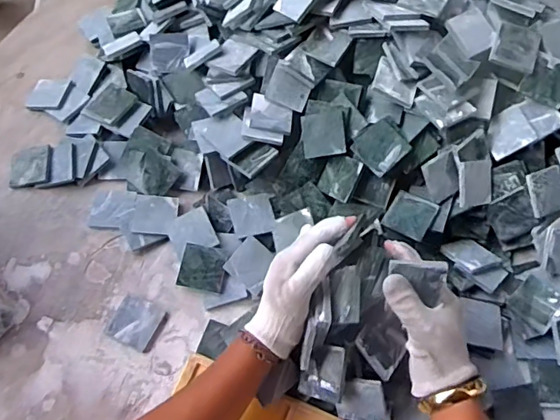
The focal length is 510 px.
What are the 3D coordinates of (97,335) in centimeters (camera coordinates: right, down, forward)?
(-19.1, 13.1, 53.4)

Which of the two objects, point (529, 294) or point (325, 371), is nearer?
point (325, 371)

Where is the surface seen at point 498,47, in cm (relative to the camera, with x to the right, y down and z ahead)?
(24.3, -18.1, 56.9)

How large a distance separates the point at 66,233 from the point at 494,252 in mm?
501

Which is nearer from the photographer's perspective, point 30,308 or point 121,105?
point 30,308

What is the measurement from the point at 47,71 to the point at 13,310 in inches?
13.27

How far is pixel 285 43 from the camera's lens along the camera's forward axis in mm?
619

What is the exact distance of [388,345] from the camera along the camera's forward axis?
0.489 meters

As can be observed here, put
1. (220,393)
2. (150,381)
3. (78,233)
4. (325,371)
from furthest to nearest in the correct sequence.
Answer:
(78,233)
(150,381)
(325,371)
(220,393)

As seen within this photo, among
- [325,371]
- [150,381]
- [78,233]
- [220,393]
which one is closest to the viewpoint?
[220,393]

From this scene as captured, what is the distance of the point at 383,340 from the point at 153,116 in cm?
39.9

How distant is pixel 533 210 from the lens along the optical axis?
0.570 m

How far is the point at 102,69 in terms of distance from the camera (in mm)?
675

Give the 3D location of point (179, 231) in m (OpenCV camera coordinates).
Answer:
(-0.115, 0.024, 0.584)

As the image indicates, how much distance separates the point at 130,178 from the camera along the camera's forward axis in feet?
2.037

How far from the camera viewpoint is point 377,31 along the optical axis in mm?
597

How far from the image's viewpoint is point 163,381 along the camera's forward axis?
0.518 meters

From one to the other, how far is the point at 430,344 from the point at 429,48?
0.321 meters

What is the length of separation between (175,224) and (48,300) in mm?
156

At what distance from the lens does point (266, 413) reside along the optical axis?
1.613 ft

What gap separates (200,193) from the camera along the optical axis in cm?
62.5

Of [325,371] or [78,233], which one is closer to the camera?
[325,371]

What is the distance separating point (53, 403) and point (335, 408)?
27.5cm
